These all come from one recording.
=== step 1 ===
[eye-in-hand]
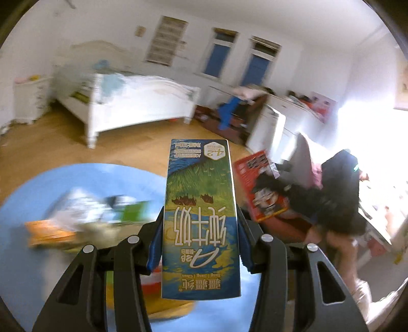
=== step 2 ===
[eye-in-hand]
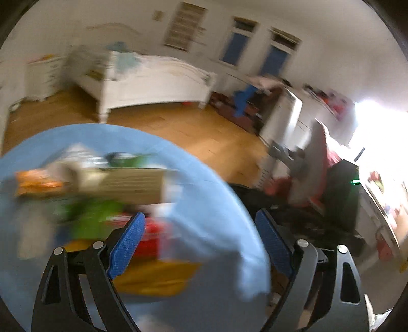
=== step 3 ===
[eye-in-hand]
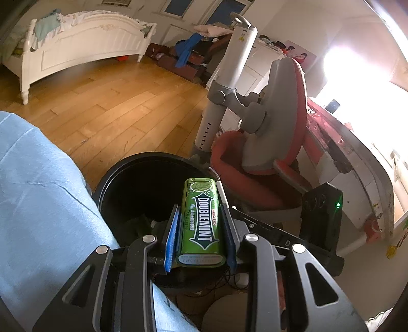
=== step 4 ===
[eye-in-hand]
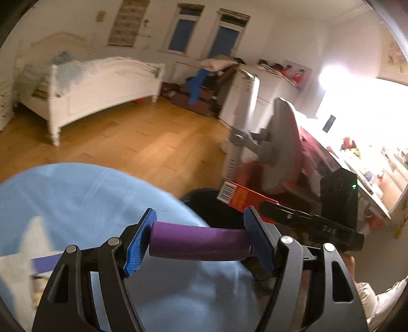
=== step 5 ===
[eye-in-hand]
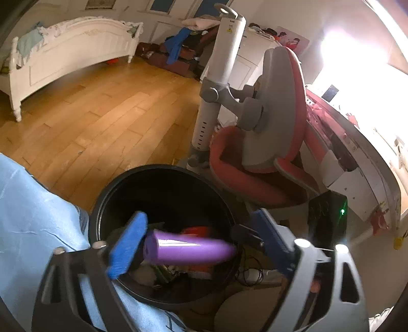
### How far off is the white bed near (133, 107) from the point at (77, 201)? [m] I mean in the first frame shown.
About 1.580 m apart.

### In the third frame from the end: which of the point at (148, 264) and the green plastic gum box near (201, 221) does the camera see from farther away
The green plastic gum box near (201, 221) lies farther out.

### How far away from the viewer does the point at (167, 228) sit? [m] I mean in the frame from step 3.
About 0.089 m from the camera.

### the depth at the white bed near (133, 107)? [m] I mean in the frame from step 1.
1.525 m, roughly.

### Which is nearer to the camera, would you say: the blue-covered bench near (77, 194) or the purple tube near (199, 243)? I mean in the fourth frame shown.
the purple tube

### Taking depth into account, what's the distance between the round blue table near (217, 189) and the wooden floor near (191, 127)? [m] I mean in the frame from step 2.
Best guess: 1.713 m.

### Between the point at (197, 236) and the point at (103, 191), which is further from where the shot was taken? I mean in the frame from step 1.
The point at (103, 191), by depth.

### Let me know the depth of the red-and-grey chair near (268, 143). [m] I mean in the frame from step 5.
It's 0.417 m away.

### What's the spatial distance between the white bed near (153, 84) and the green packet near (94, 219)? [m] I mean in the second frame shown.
I'd say 1.766 m.

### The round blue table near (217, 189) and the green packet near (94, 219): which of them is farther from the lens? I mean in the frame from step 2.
Looks like the round blue table.

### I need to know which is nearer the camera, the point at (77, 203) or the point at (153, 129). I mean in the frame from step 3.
It looks like the point at (77, 203) is nearer.

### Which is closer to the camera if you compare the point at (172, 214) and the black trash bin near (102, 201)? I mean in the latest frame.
The black trash bin near (102, 201) is closer to the camera.

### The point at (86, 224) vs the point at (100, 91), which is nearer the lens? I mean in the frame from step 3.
The point at (86, 224), it seems.

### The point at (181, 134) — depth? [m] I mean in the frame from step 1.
Depth: 2.151 m.

